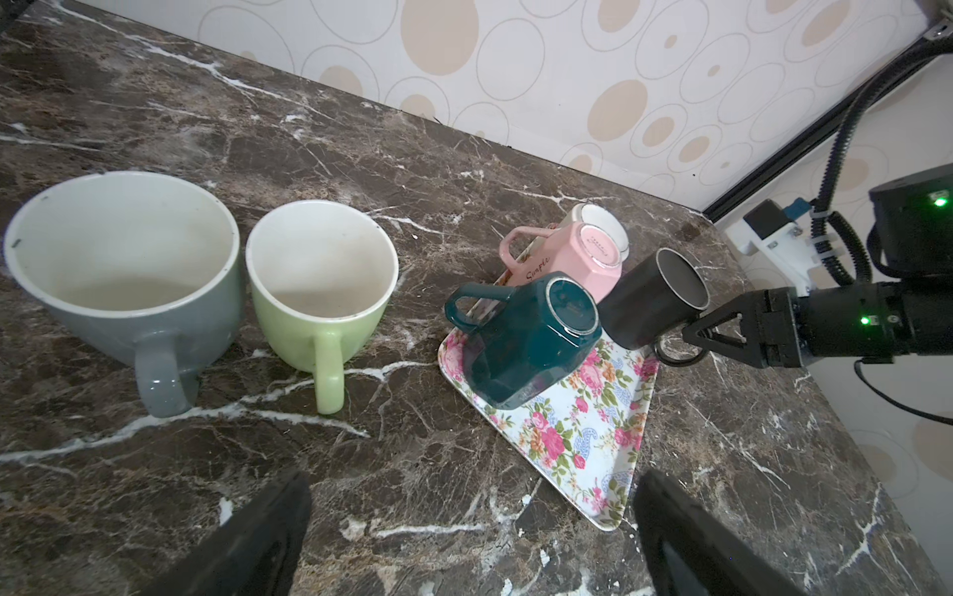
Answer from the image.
If the camera image were flipped horizontally, on which side of the black mug at 656,299 would the grey mug at 120,247 appear, left or right?
right
Would pushing the pink mug at 577,251 toward the gripper mean moving it leftward in the camera's view?
yes
Which way does the grey mug at 120,247 slide in the picture if it's pulled away from the black mug at 656,299, left or right?
left
Compared with the green mug at 319,253, which side edge of the frame is the pink mug at 577,251 closer to, left or right?
right
